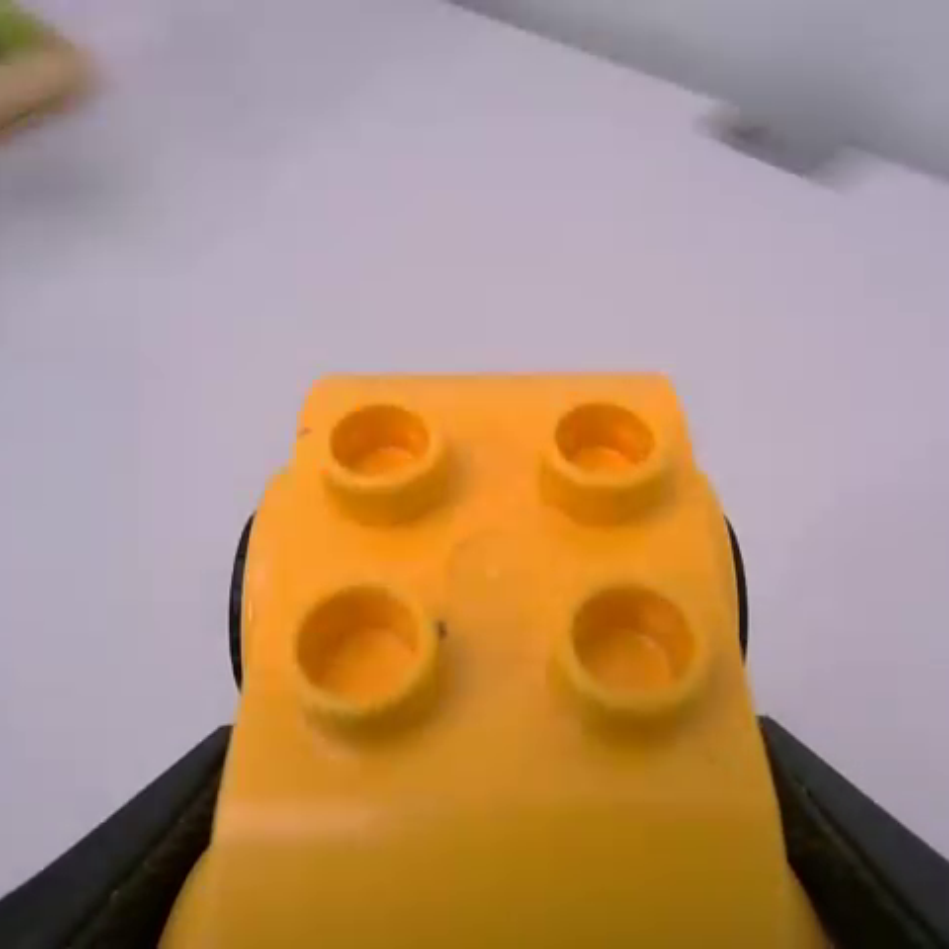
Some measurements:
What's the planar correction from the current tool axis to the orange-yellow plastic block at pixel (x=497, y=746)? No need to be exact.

Right: 0 inches, then up: 1 inch

